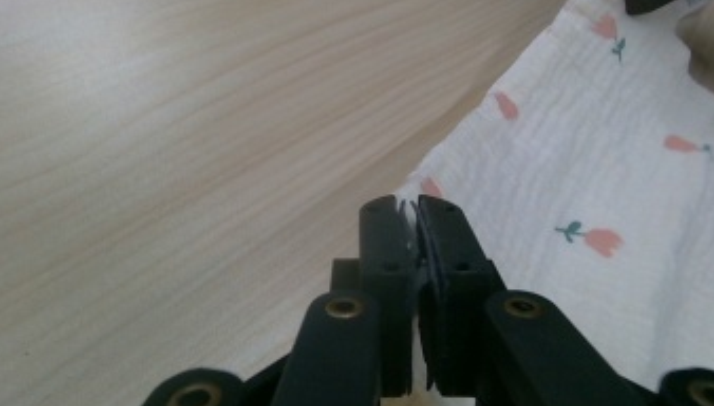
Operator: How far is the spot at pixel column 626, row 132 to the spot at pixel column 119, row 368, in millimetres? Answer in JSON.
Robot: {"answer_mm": 244}
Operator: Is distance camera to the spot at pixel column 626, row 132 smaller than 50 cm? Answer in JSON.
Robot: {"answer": true}
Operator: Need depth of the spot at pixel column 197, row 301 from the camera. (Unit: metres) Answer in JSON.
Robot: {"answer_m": 0.143}
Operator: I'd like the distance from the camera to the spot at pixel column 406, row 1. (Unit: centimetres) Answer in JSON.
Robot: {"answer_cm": 27.2}
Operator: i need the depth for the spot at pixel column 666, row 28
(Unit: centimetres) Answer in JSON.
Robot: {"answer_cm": 26.2}
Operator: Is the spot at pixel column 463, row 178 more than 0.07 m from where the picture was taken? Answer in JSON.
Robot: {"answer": true}
